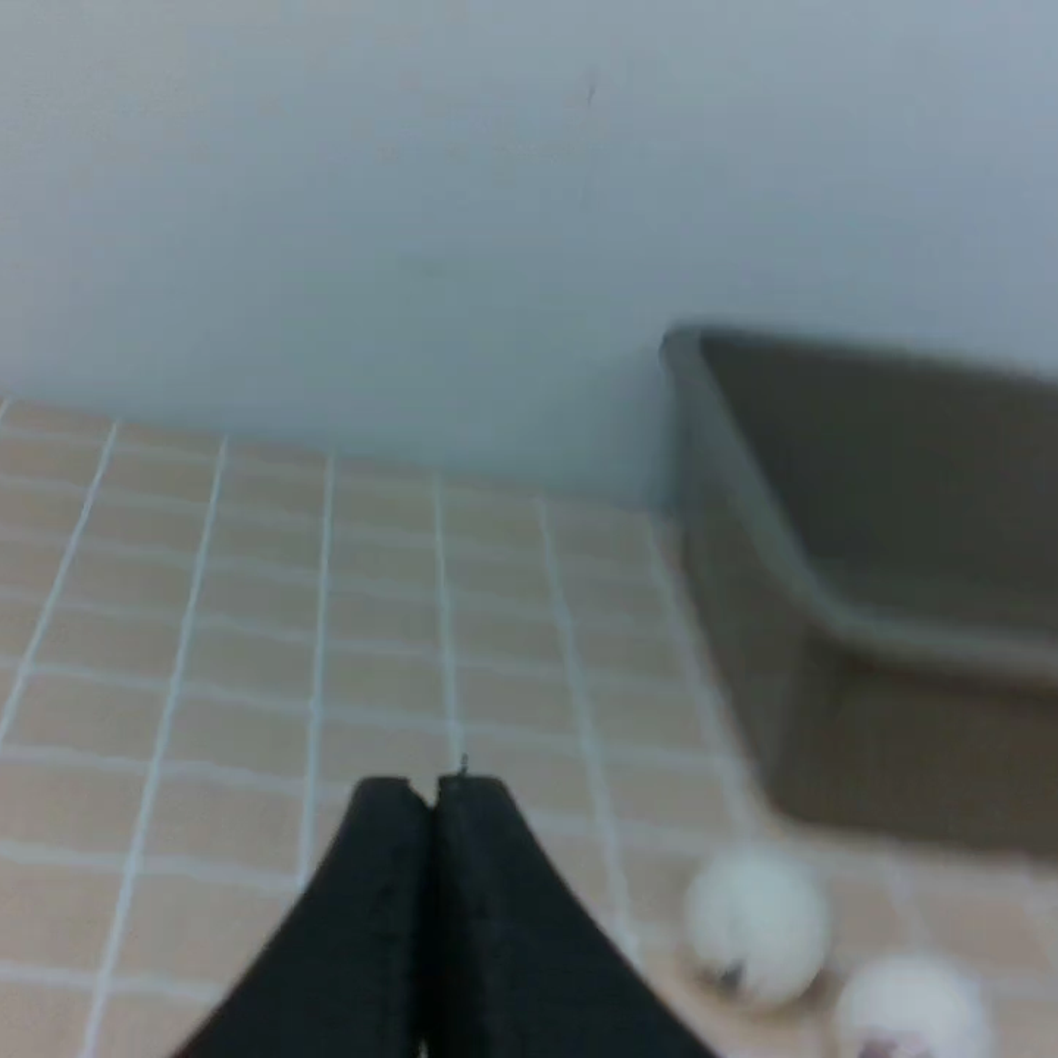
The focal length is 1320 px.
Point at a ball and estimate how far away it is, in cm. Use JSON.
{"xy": [754, 898], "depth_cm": 35.7}
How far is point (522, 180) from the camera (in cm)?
54.8
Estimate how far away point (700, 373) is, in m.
0.50
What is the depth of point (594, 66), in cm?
52.5
